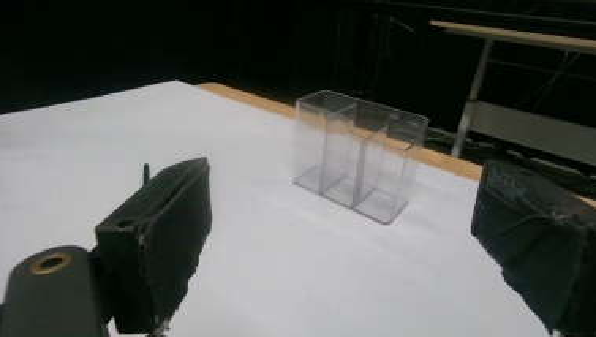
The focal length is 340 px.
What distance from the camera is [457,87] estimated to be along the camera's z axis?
1953mm

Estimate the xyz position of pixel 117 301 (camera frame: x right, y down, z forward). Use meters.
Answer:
(-0.035, 0.026, 0.068)

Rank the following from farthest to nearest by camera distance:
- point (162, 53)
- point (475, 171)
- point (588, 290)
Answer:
point (162, 53)
point (475, 171)
point (588, 290)

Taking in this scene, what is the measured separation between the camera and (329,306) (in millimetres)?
261

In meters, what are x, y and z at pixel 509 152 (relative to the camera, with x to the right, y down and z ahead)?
(1.220, -0.091, 1.932)

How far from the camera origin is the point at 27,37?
916 millimetres

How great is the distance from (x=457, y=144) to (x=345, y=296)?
5.238ft

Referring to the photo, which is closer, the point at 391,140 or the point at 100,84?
the point at 391,140

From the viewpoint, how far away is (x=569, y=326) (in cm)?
6.5

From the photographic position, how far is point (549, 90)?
157.4 centimetres

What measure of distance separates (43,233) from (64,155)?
0.156m

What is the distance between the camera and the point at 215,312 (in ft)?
0.825

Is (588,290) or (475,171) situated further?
(475,171)

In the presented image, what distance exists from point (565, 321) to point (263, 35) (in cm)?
152.6

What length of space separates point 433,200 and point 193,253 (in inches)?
14.19

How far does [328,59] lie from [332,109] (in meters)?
1.329

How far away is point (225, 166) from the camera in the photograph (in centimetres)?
43.5

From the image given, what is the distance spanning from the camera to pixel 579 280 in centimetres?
6.2

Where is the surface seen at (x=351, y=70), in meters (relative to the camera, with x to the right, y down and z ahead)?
(0.269, -0.489, 1.698)

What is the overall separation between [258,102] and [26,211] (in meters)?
0.464

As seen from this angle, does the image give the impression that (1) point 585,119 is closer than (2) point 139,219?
No

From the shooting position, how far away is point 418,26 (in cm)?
183.2

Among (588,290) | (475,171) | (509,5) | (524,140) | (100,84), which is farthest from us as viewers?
(524,140)
